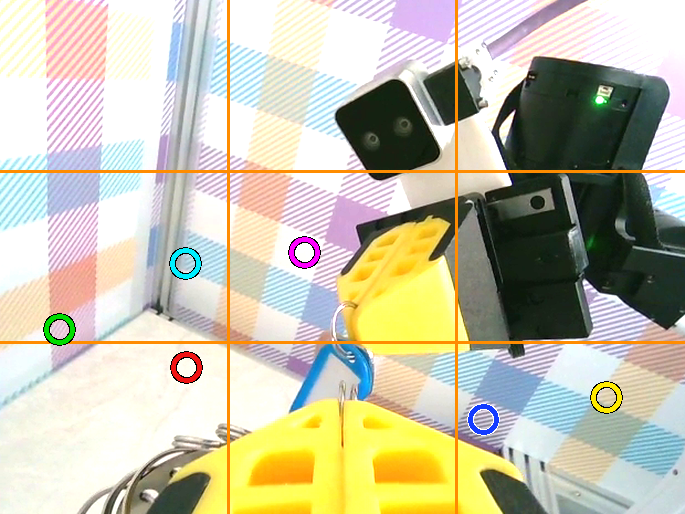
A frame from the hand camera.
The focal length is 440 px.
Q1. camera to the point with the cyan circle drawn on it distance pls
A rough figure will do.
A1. 87cm.

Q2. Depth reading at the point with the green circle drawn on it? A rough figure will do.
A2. 66cm.

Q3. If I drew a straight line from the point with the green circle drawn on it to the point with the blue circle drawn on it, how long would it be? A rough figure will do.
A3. 74cm.

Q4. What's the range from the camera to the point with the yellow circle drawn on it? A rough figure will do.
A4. 72cm.

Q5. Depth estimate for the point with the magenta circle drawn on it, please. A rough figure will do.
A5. 79cm.

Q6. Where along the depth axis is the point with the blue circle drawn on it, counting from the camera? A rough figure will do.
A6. 80cm.

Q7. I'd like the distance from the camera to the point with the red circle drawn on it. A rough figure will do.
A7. 75cm.

